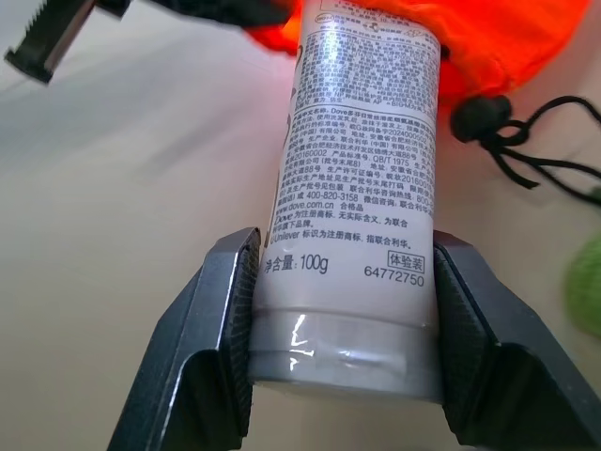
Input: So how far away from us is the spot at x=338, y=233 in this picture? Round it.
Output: approx. 8 cm
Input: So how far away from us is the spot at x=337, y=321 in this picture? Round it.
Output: approx. 7 cm
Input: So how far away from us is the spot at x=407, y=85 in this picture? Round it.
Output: approx. 10 cm
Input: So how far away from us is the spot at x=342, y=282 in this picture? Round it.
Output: approx. 7 cm
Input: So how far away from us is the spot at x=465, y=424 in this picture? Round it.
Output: approx. 7 cm
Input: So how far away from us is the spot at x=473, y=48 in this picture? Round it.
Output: approx. 12 cm
